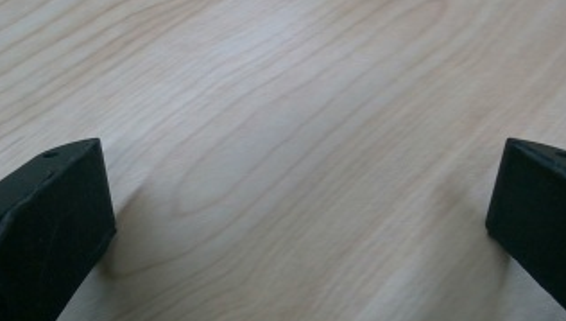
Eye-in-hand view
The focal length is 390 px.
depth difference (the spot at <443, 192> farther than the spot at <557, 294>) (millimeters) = 31
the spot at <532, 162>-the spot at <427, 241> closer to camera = spot at <532, 162>
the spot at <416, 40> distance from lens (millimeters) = 121
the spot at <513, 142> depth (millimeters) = 80
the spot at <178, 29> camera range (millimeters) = 120
